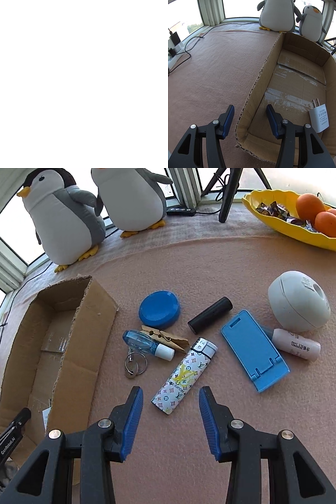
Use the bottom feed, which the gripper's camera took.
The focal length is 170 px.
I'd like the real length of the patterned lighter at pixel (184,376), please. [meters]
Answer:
0.081 meters
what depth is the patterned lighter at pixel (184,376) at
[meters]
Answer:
0.161 meters
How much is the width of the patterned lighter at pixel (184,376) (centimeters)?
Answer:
2.2 centimeters
